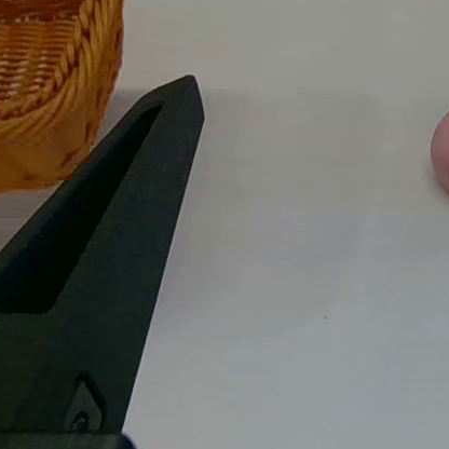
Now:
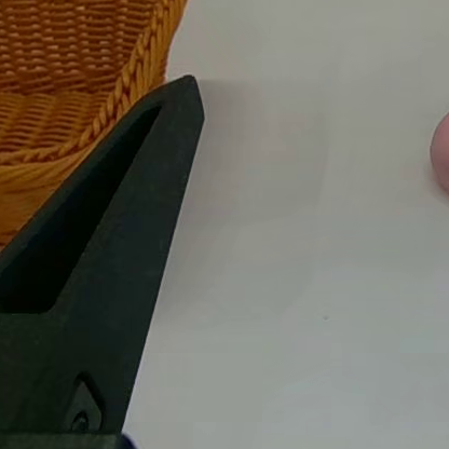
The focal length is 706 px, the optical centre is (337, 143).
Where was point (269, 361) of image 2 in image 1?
[269, 362]
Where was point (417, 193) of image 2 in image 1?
[417, 194]
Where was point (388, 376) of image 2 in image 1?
[388, 377]
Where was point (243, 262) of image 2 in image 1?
[243, 264]
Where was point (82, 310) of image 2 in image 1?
on the gripper
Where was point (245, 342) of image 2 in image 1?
[245, 344]
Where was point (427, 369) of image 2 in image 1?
[428, 371]
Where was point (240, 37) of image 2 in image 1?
[240, 37]
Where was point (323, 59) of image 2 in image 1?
[323, 60]
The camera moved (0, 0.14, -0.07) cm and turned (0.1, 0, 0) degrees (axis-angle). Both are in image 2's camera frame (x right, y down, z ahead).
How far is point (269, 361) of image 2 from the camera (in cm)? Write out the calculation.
Same point in image 1: (269, 362)
Lens distortion: small
With the camera's turn undone = (269, 362) rotated by (-0.1, 0, 0) degrees = (269, 363)
Disparity in y = 363 − 361 = 2 px, too small to triangulate
Depth by eye ≈ 31.4 cm
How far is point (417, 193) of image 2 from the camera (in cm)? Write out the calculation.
Same point in image 1: (417, 194)
Lens distortion: small
With the camera's turn undone = (417, 194) rotated by (-0.1, 0, 0) degrees = (417, 195)
Disparity in y = 195 − 193 = 2 px, too small to triangulate
Depth by eye ≈ 38.4 cm
